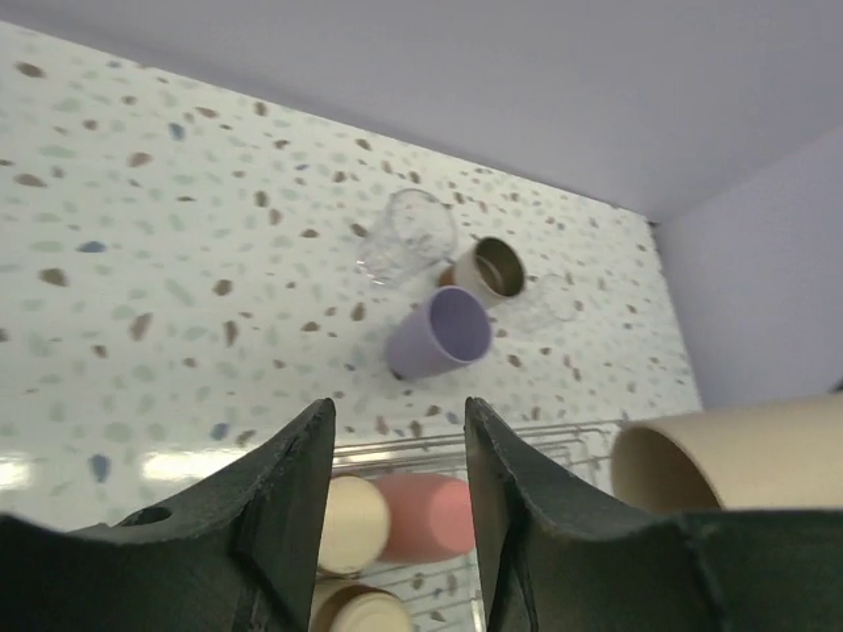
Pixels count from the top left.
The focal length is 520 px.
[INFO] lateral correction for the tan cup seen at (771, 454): right: 146 millimetres
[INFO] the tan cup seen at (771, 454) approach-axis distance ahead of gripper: 14 millimetres
